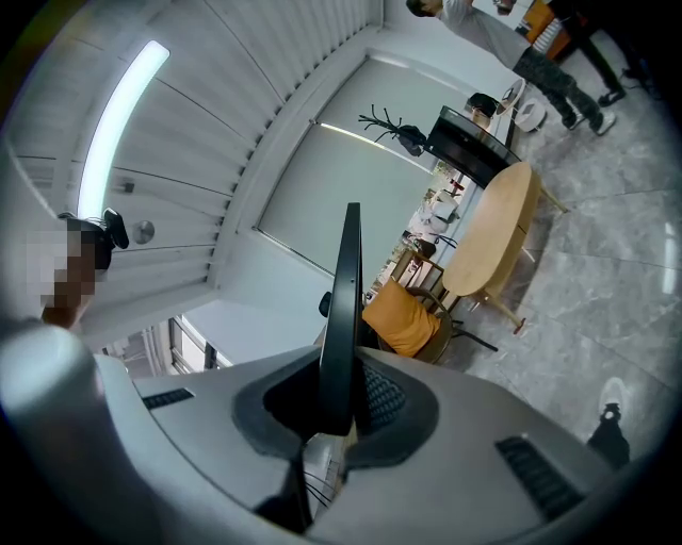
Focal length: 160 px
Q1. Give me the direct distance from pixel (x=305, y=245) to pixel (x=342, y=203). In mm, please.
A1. 716

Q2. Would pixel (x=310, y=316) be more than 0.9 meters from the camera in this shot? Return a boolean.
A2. true

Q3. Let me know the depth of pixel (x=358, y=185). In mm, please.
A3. 1849

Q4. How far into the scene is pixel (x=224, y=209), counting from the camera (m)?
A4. 1.809

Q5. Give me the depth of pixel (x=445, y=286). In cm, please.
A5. 97.7

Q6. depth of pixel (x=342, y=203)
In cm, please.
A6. 191.5

